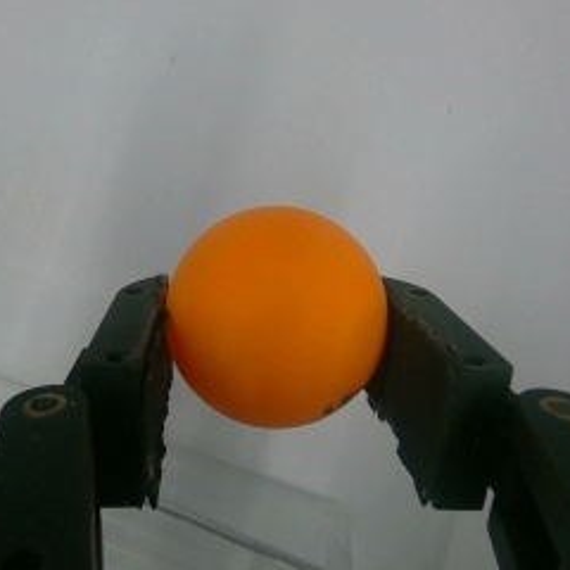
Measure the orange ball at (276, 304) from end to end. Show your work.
True span ≈ 3.5 cm
Endpoints: (276, 207), (276, 426)
Apparent span = 426 − 207 = 219 px
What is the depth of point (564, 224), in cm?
20.2
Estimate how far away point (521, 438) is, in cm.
6.0
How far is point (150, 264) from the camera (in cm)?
23.8
